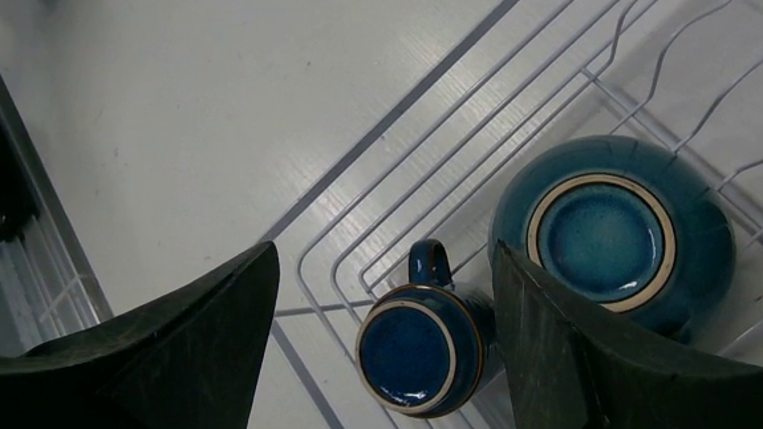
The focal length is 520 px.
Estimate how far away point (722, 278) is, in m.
0.23
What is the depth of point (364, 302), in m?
0.36
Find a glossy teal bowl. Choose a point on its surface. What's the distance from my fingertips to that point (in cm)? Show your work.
Where the fingertips would meet: at (383, 256), depth ~ 14.9 cm
Glossy teal bowl: at (611, 213), depth ~ 22.4 cm
Ahead = object depth - fingertip depth = 22.4 - 14.9 = 7.5 cm
Right of the fingertips ~ 9.5 cm
Down from the fingertips ~ -0.9 cm
Straight-line distance = sqrt(ahead**2 + right**2 + down**2) = sqrt(7.5**2 + 9.5**2 + (-0.9)**2) = 12.1 cm
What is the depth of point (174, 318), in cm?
9.1
